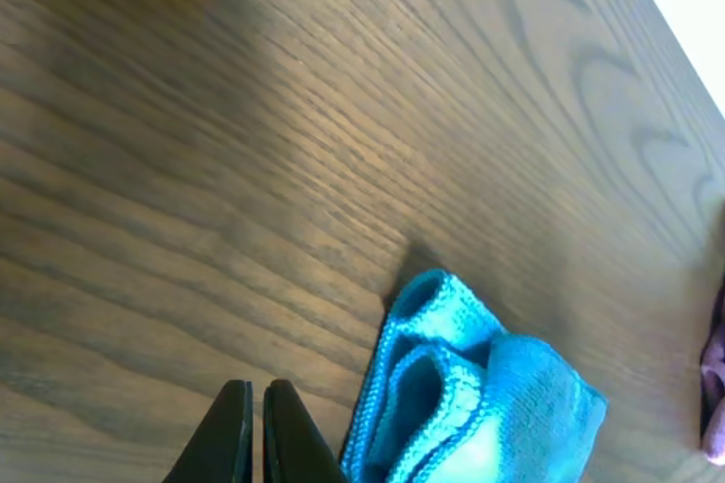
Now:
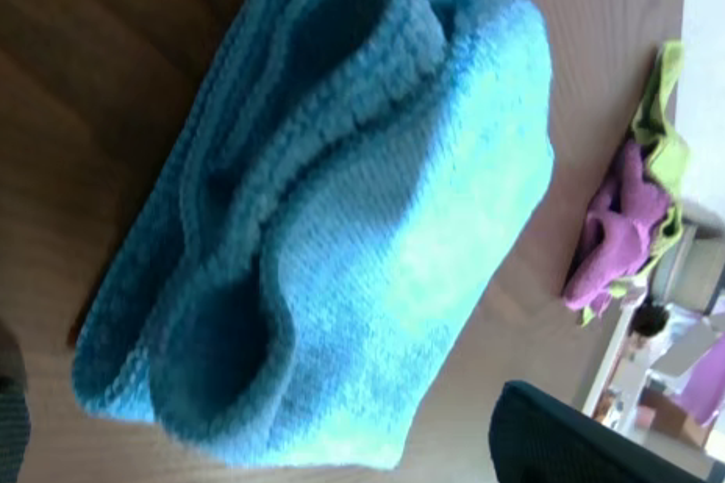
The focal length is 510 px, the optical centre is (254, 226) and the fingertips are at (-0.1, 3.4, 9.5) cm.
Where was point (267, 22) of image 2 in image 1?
[385, 376]
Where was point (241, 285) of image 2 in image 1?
out of view
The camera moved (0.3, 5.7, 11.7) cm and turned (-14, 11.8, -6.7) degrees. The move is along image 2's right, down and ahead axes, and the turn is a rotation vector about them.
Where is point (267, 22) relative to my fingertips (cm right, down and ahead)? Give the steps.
Match in image 1: (385, 376)
Lens distortion: small
Corrected for the turn = (385, 376) rotated by (14, -11.8, 6.7) degrees = (264, 252)
Shift in y = 252 - 22 = 230 px
Pixels from centre = 252 - 226 = 26 px
Depth = (focal length · move down - pixels from centre · move ahead) / shift = (510 · 5.7 - 26 · 11.7) / 230 = (2907 - 304.2) / 230 = 2602.8 / 230 = 11.3 cm
Right of the camera = (x - centre x) · depth / focal length = (267 - 254) · 11.3 / 510 = 0.3 cm
Down from the camera = (y - centre y) · depth / focal length = (22 - 226) · 11.3 / 510 = -4.5 cm
From the fingertips = (right, down, depth) - fingertips = (0.3, -4.5, 11.3) - (-0.1, 3.4, 9.5) = (0.4, -7.9, 1.8) cm
Is that point where the fingertips would close? no
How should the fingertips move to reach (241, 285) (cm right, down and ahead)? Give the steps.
Match in image 1: out of view, so can't triangulate
Estimated depth ≈ 9.7 cm
Right of the camera = (x - centre x) · depth / focal length = (241 - 254) · 9.7 / 510 = -0.2 cm
Down from the camera = (y - centre y) · depth / focal length = (285 - 226) · 9.7 / 510 = 1.1 cm
From the fingertips = (right, down, depth) - fingertips = (-0.2, 1.1, 9.7) - (-0.1, 3.4, 9.5) = (-0.1, -2.3, 0.2) cm
Is that point where the fingertips would close? no
